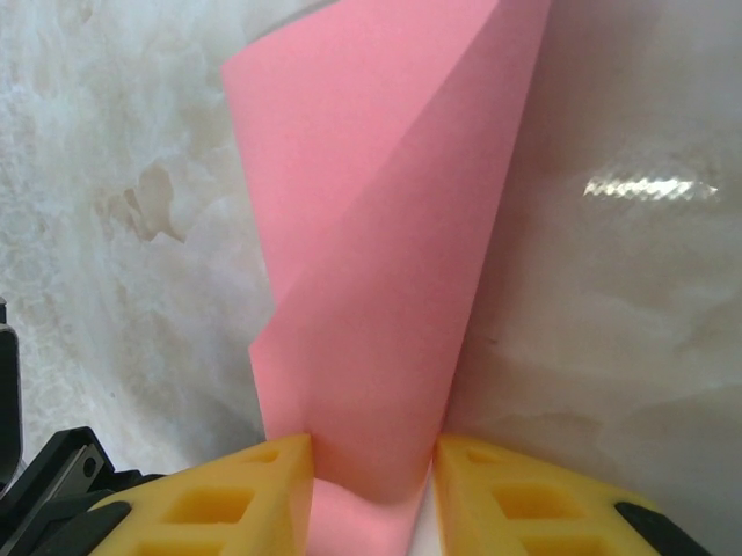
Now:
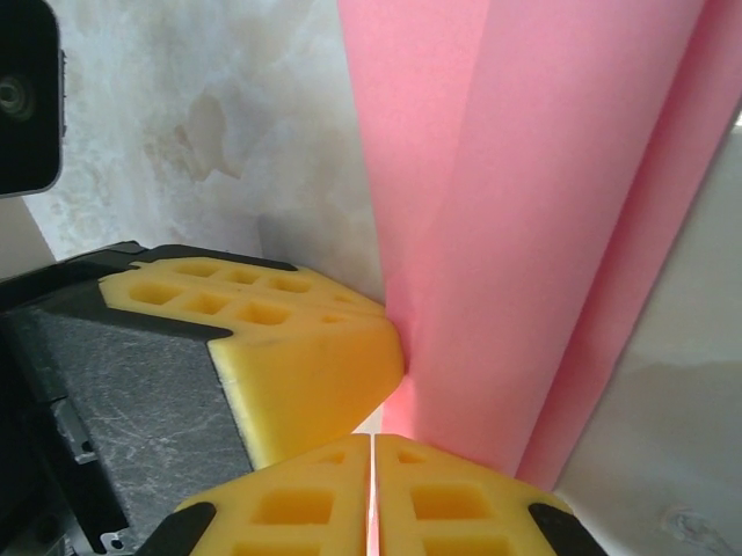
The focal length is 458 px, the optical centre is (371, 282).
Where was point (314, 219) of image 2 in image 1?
[249, 283]
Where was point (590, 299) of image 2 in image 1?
[460, 361]
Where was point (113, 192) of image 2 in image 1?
[58, 242]
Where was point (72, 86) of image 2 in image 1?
[23, 139]
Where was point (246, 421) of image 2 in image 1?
moved
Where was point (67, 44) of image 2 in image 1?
[22, 101]
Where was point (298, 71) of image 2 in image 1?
[238, 158]
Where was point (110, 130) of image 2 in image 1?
[60, 184]
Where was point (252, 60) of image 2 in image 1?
[198, 144]
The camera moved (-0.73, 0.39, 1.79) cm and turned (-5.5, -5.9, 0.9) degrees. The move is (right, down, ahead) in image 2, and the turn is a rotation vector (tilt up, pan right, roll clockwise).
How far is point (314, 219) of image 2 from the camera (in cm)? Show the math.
Same point in image 1: (249, 283)
Lens distortion: small
Corrected for the turn = (249, 283) rotated by (5.5, 5.9, -0.9) degrees = (298, 241)
Shift in y = 241 - 219 = 22 px
Pixels from centre = 241 - 282 = -41 px
Depth = (focal length * move down - pixels from centre * move ahead) / shift = (458 * 0.39 - (-41) * 1.79) / 22 = (178.62 - (-73.39)) / 22 = 252.01 / 22 = 11.5 cm
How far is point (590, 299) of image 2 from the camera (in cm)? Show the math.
Same point in image 1: (460, 361)
Lens distortion: small
Corrected for the turn = (460, 361) rotated by (5.5, 5.9, -0.9) degrees = (510, 316)
Shift in x = 510 - 590 = -80 px
Pixels from centre = 510 - 371 = 139 px
Depth = (focal length * move right - pixels from centre * move ahead) / shift = (458 * (-0.73) - 139 * 1.79) / (-80) = (-334.34 - 248.81) / (-80) = -583.15 / (-80) = 7.3 cm
